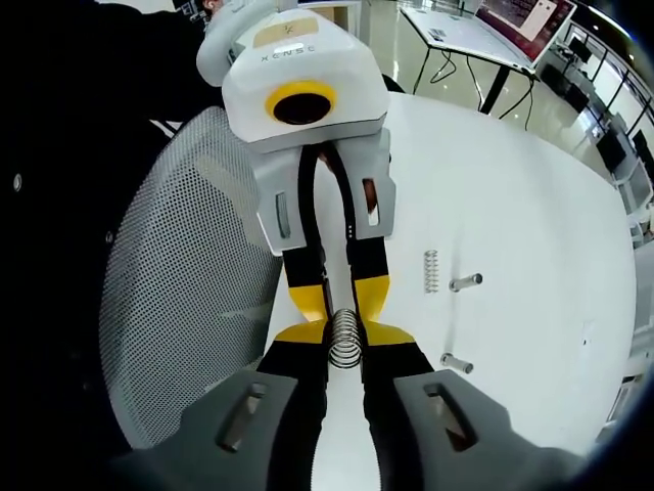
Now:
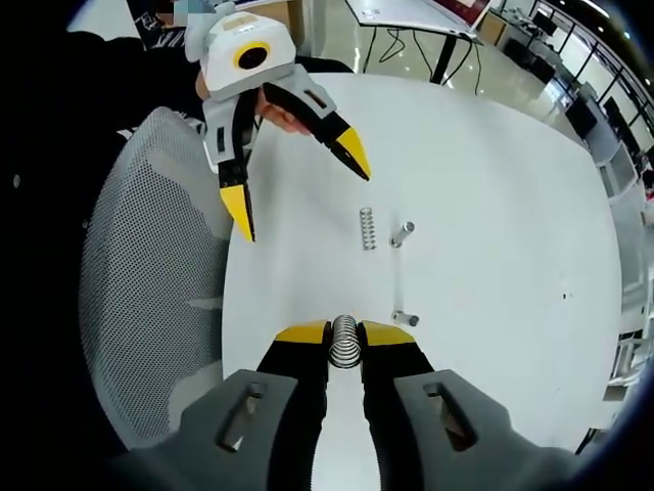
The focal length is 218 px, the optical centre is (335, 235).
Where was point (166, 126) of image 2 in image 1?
[219, 131]
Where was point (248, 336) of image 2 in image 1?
hidden
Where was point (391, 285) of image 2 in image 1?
[449, 332]
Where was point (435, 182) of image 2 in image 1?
[496, 228]
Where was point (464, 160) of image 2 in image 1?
[520, 205]
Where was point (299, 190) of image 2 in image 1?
hidden
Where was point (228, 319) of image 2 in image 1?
hidden
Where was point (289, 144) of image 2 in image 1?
hidden
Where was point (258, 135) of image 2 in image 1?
hidden
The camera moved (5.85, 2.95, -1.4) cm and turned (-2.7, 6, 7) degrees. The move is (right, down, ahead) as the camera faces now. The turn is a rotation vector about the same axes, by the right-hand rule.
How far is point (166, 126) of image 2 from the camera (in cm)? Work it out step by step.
In image 1: (219, 131)
Lens distortion: too large to triangulate
Depth by eye ≈ 17.7 cm
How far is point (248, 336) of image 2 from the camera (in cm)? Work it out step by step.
In image 1: hidden, so can't triangulate
Depth by eye ≈ 22.7 cm
